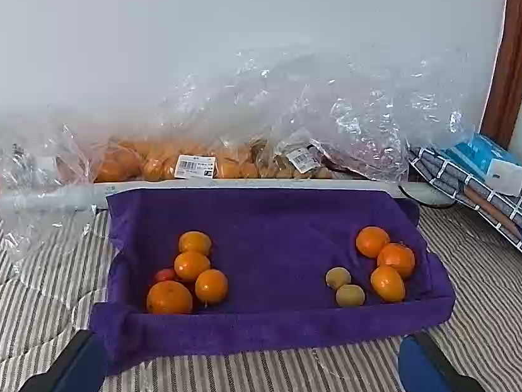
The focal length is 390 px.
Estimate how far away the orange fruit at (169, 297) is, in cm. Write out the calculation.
Actual size ≈ 4.1 cm
Opposite edges: (147, 297), (191, 297)
Apparent size = 191 - 147 = 44 px
Depth = focal length · actual size / apparent size = 390 · 4.1 / 44 = 36.3 cm
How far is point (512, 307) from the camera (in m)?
0.393
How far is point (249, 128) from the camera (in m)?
0.588
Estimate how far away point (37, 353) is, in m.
0.304
